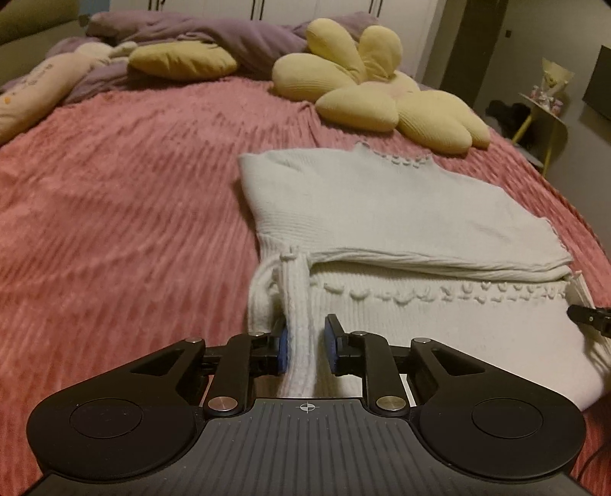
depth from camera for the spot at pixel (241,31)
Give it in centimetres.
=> 56.3 centimetres
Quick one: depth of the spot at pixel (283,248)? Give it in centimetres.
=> 20.9 centimetres
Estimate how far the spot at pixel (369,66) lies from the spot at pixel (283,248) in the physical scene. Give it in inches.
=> 25.3 inches
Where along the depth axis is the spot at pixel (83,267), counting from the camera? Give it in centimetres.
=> 18.8 centimetres
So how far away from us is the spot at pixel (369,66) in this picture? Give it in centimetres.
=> 60.6 centimetres
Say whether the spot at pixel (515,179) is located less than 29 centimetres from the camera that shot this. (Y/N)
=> N
